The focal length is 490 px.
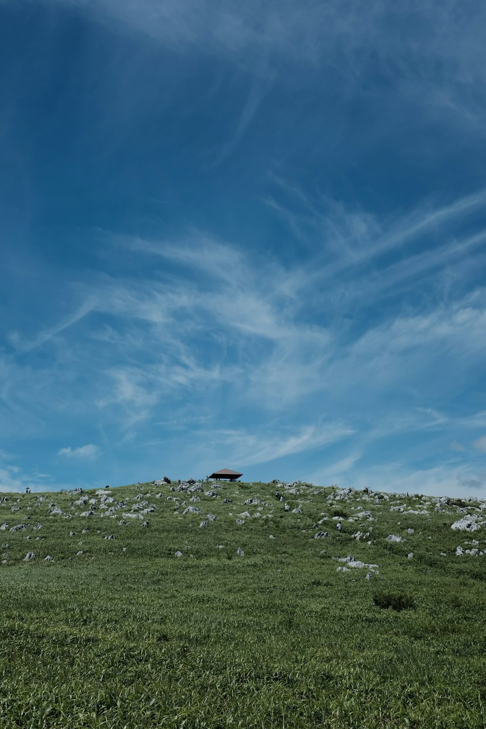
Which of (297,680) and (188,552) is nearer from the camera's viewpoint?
(297,680)

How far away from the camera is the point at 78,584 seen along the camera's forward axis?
24.7 m

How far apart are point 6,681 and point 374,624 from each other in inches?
553

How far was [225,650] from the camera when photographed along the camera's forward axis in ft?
47.0

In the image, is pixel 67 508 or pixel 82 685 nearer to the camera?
pixel 82 685

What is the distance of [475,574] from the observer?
27.8m

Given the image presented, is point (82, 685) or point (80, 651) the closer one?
point (82, 685)

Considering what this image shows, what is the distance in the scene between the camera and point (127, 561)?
31653mm

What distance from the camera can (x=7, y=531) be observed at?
4021cm

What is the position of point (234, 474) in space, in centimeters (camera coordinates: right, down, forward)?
(-143, 1796, 7810)

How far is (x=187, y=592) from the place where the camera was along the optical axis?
23637 mm

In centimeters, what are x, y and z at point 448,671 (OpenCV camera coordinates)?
(571, 861, 1386)

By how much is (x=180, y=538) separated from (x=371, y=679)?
2517cm

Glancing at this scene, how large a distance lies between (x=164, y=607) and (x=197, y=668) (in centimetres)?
862

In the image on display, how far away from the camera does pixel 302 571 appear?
92.8 ft

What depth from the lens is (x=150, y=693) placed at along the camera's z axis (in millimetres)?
10483

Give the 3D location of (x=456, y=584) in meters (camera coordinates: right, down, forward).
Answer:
(11.12, 11.58, 25.90)

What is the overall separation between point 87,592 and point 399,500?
33.5 m

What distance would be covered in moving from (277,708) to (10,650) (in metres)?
6.98

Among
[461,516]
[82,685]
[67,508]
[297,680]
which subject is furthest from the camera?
[67,508]

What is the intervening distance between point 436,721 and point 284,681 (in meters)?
3.55

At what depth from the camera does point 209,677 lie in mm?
11841

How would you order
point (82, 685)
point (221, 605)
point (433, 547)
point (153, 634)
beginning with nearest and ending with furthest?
1. point (82, 685)
2. point (153, 634)
3. point (221, 605)
4. point (433, 547)
